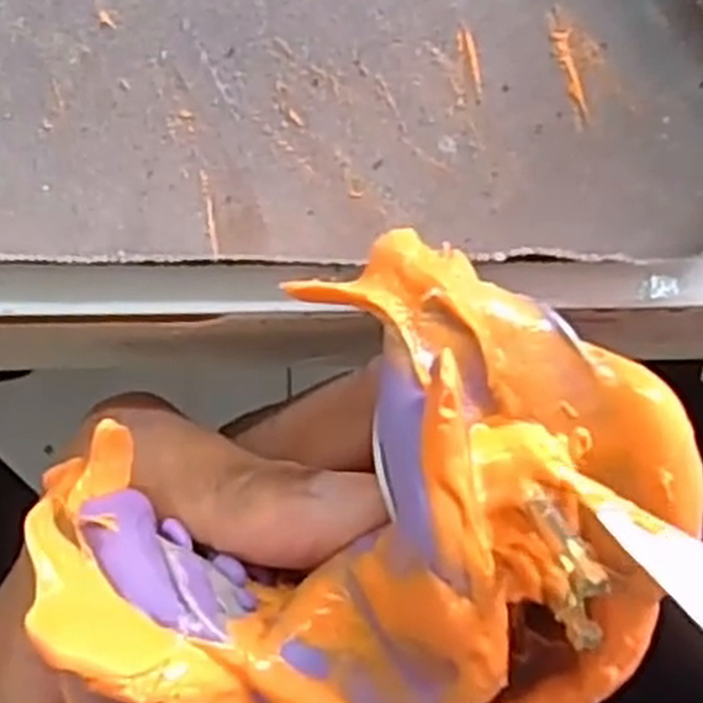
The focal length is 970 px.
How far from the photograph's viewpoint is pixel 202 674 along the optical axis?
0.109 metres

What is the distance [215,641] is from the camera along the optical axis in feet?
0.364

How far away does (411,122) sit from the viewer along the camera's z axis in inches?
4.98

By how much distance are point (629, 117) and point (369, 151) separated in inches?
1.38

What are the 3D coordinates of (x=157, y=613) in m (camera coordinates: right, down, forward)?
(-0.022, 0.030, 0.111)

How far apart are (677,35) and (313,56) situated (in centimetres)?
4.9

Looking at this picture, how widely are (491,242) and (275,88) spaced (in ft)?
0.113

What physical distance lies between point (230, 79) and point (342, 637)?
0.070m

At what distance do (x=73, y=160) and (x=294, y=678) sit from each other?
0.068 meters

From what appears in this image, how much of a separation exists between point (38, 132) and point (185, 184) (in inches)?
0.78

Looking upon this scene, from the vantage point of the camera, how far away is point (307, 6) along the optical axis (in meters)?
0.125

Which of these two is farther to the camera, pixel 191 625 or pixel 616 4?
pixel 616 4

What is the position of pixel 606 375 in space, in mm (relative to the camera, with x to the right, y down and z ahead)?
(28, 2, 110)

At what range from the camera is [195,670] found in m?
0.108

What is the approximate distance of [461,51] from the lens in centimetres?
12.8

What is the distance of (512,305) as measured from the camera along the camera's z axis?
0.112m

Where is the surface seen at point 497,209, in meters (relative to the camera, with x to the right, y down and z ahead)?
(0.019, -0.019, 0.127)

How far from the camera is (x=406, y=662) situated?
11.6 cm

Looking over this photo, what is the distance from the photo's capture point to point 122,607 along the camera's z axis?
11.1cm
